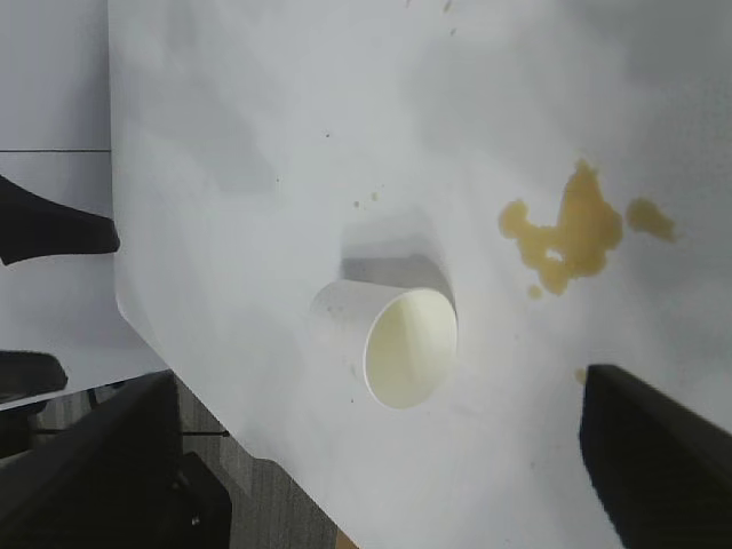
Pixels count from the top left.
1. Based on this photo, what's the distance between the spot at pixel (x=340, y=127) and the spot at pixel (x=649, y=224)? (in cm)
22.6 cm
2. What's the z-distance of the spot at pixel (x=311, y=406) from the camera? (in cm)
49.0 cm
3. Does the spot at pixel (x=514, y=301) appear closer to the camera than the spot at pixel (x=24, y=317) in this picture? Reply YES or NO.
YES
4. How much distance separates the camera from the spot at pixel (x=294, y=404)? (in cm)
51.0 cm
5. Estimate the camera's range to the spot at pixel (x=239, y=243). (in cm)
55.0 cm
6. If I'm looking through this camera, how far away is the spot at pixel (x=649, y=224)? (in cm)
26.3 cm
